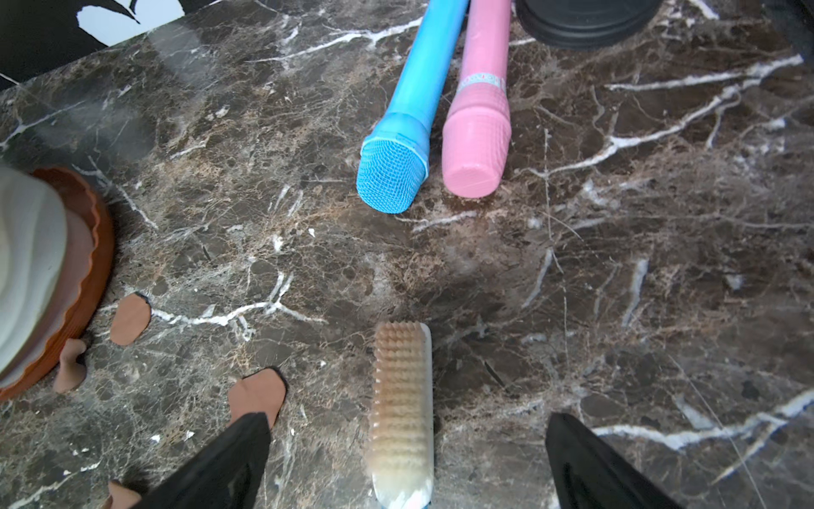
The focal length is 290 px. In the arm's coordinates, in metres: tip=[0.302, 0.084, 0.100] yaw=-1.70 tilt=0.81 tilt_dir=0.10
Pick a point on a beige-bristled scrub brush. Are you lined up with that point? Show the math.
Beige-bristled scrub brush: pixel (401, 396)
Going straight down, the gripper lands at: (438, 396)
Error right in the picture ≈ -0.023 m
Error up in the picture ≈ 0.000 m
Picture right, in the arm's axes = (cos(yaw), sin(yaw)) = (cos(-1.70), sin(-1.70)) = (-0.129, -0.992)
Picture up, in the arm's axes = (-sin(yaw), cos(yaw)) = (0.992, -0.129)
Move = error right × picture right + error up × picture up = -0.023 × (-0.129, -0.992) + 0.000 × (0.992, -0.129) = (0.003, 0.023) m
New position = tip + move = (0.302, 0.084) + (0.003, 0.023) = (0.305, 0.107) m
Distance to move = √(0.003² + 0.023²) = 0.023 m
Lined up (within 0.02 m)? 0.023 ≥ 0.02, so no
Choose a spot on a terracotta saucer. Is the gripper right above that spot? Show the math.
Terracotta saucer: pixel (94, 264)
Going straight down, the gripper lands at: (438, 396)
Error right in the picture ≈ -0.295 m
Error up in the picture ≈ 0.093 m
Picture right, in the arm's axes = (cos(yaw), sin(yaw)) = (cos(-1.70), sin(-1.70)) = (-0.129, -0.992)
Picture up, in the arm's axes = (-sin(yaw), cos(yaw)) = (0.992, -0.129)
Move = error right × picture right + error up × picture up = -0.295 × (-0.129, -0.992) + 0.093 × (0.992, -0.129) = (0.130, 0.281) m
New position = tip + move = (0.302, 0.084) + (0.130, 0.281) = (0.432, 0.365) m
Distance to move = √(0.130² + 0.281²) = 0.310 m
Lined up (within 0.02 m)? 0.310 ≥ 0.02, so no
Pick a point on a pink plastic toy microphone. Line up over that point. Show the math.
Pink plastic toy microphone: pixel (480, 99)
Going straight down, the gripper lands at: (438, 396)
Error right in the picture ≈ 0.038 m
Error up in the picture ≈ 0.167 m
Picture right, in the arm's axes = (cos(yaw), sin(yaw)) = (cos(-1.70), sin(-1.70)) = (-0.129, -0.992)
Picture up, in the arm's axes = (-sin(yaw), cos(yaw)) = (0.992, -0.129)
Move = error right × picture right + error up × picture up = 0.038 × (-0.129, -0.992) + 0.167 × (0.992, -0.129) = (0.161, -0.059) m
New position = tip + move = (0.302, 0.084) + (0.161, -0.059) = (0.463, 0.025) m
Distance to move = √(0.161² + (-0.059)²) = 0.171 m
Lined up before moving (within 0.02 m)? 0.171 ≥ 0.02, so no
